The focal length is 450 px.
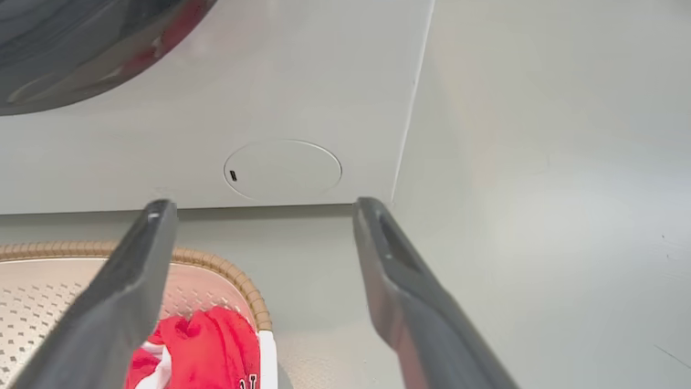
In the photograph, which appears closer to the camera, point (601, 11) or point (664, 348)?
point (664, 348)

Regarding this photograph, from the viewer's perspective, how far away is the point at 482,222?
0.529 metres

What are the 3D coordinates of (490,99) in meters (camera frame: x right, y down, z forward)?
(0.195, -0.129, 0.648)

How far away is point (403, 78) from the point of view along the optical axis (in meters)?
0.357

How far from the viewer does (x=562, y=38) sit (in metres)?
0.729

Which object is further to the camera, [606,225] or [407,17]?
[606,225]

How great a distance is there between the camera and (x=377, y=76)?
353 millimetres

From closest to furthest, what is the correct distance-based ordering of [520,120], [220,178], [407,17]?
[407,17]
[220,178]
[520,120]

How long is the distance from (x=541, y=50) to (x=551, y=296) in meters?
0.401

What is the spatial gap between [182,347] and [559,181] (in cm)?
46.1

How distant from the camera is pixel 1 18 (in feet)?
0.822

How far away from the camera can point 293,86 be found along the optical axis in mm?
351

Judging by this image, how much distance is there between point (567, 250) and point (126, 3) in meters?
0.476

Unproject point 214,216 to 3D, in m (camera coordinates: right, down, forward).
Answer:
(-0.157, 0.027, 0.525)

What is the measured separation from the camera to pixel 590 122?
0.623 meters

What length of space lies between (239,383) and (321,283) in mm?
180

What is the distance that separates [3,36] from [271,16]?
17.3 cm

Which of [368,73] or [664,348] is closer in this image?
[368,73]

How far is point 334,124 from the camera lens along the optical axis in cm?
39.0

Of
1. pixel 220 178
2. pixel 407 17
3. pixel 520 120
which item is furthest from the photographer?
pixel 520 120

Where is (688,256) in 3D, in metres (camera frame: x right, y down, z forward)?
(0.353, 0.064, 0.509)

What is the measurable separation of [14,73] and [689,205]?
2.193 ft

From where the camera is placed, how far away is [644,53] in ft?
2.323
